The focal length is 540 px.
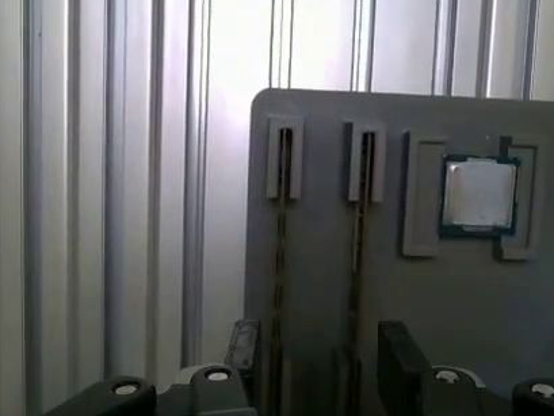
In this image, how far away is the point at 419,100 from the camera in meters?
0.246

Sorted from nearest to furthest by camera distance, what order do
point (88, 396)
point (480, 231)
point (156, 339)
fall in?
point (88, 396) → point (480, 231) → point (156, 339)

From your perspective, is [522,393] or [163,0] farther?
[163,0]

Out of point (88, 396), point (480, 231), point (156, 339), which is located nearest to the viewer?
point (88, 396)

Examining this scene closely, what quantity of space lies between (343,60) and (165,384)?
0.592ft

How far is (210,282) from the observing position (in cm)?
26.3

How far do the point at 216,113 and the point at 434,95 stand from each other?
0.103m

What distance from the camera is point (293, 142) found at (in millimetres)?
230

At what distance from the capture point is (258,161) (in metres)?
0.247

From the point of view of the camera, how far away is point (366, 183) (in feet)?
0.792

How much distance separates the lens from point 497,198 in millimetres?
242

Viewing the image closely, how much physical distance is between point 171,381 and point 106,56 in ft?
0.528

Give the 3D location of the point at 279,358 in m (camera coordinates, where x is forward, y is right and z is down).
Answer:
(0.254, 0.001, 0.071)

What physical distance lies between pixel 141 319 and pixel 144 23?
0.142 metres

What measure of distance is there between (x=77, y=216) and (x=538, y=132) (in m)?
0.223

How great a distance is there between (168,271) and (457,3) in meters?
0.188

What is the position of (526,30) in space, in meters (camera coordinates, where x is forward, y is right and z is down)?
(0.252, 0.119, -0.085)

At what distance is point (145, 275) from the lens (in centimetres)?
26.3

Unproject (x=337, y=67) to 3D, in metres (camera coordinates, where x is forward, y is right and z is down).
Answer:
(0.251, 0.029, -0.067)

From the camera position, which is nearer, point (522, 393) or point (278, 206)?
point (522, 393)

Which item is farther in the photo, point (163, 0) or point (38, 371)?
point (38, 371)

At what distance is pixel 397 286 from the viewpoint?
0.841 ft

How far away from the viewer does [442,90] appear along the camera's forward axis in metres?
0.253
